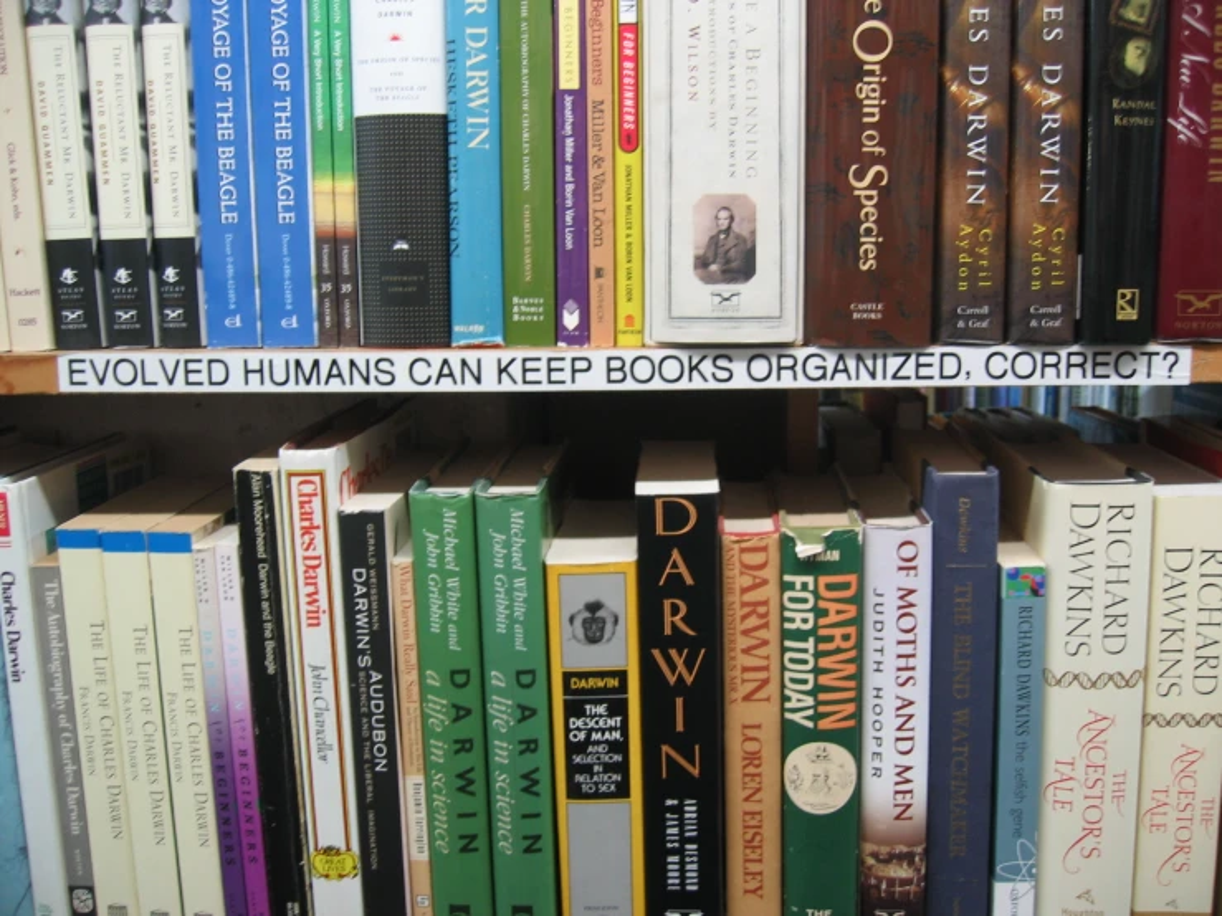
Query: Tell me the distance from the viewpoint to the white book at pixel (324, 634).
a: 80.4 cm
b: 132.6 cm
Result: a
Query: The white label strip at pixel (606, 371) is how far from the green book spine at pixel (516, 698)?
a: 31.6 cm
b: 116.9 cm
c: 16.4 cm
d: 60.8 cm
Result: c
Query: I'd like the distance from the camera to the black book spine at pixel (372, 710).
a: 37.5 cm
b: 80.9 cm
c: 376.0 cm
d: 174.4 cm
Result: b
Query: Estimate depth: point (1075, 749).
a: 79.0 cm
b: 117.4 cm
Result: a
Query: At what distance from the camera does point (483, 673) appear?
a: 165.7 cm
b: 80.4 cm
c: 39.0 cm
Result: b
Query: How far off is the green book spine at pixel (516, 698) from whoever took this picture?
a: 136.2 cm
b: 231.5 cm
c: 80.1 cm
d: 47.1 cm
Result: c
Query: For this image, determine the depth of the white label strip at pixel (606, 371).
a: 149.2 cm
b: 78.2 cm
c: 41.0 cm
Result: b
Query: Report the point-to-point distance between point (483, 673) and the white book at pixel (324, 634).
a: 7.9 cm
b: 4.0 cm
Result: a
